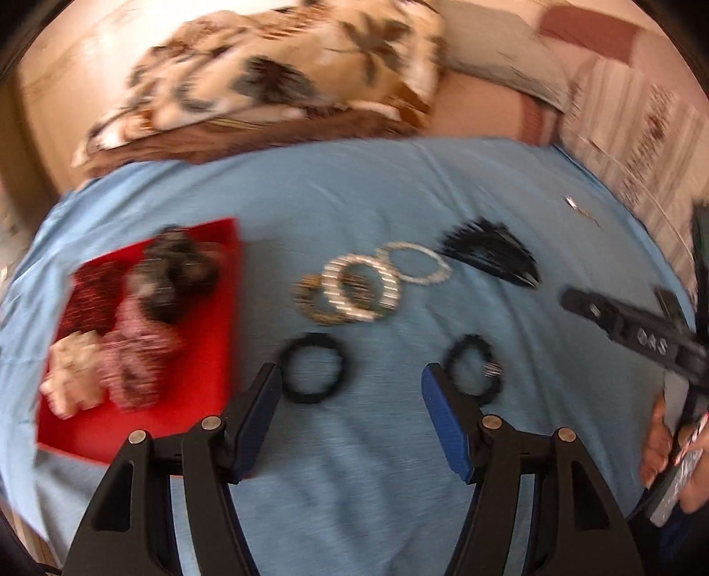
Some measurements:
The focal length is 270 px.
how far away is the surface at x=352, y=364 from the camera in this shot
19 cm.

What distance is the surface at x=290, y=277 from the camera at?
25 cm.

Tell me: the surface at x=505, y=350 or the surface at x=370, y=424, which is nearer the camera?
The surface at x=370, y=424.

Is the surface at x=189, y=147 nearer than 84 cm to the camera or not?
Yes.

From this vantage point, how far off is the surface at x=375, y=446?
16 cm.

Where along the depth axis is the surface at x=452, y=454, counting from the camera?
7 cm.

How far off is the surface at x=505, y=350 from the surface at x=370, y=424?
13 cm.

